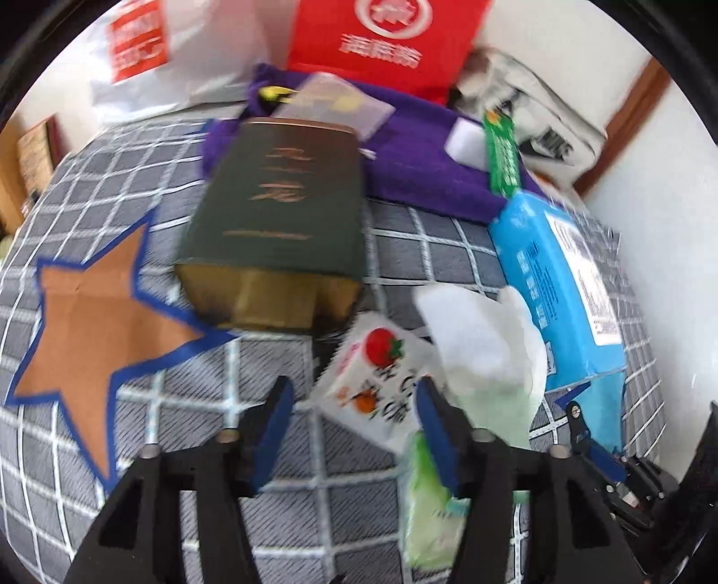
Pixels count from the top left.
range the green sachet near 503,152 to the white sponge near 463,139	5.0 cm
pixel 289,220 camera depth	10.2 cm
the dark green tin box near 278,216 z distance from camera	10.2 cm
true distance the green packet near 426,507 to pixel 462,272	16.3 cm
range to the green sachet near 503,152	24.3 cm
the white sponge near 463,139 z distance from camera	24.9 cm
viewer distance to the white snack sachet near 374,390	14.4 cm
